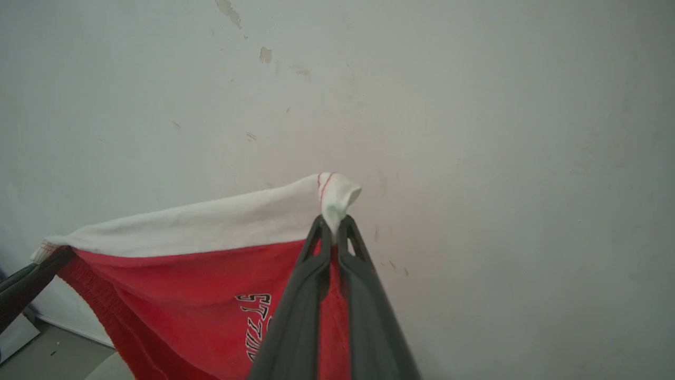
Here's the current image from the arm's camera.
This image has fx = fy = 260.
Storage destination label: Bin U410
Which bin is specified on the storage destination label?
Bin U410
Looking at this photo, what's the depth of the surface at (x=332, y=92)? A rough figure will do. Answer in a sentence.
The surface at (x=332, y=92) has a depth from the camera of 29 cm.
8.8 cm — is the surface at (x=511, y=38) closer than that to the camera? True or false?
False
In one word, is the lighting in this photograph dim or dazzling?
Dim
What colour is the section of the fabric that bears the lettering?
The section bearing the lettering is red.
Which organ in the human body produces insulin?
The pancreas
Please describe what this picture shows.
Dark gripper jaws hold up a piece of two-toned fabric with lettering on it in front of a plain, marked wall.
So how far away from us is the scuffed pale wall located at (x=474, y=131) in this picture? A rough figure will do. Answer in a sentence.
Along the camera's viewing axis, the scuffed pale wall located at (x=474, y=131) is 26 cm out.
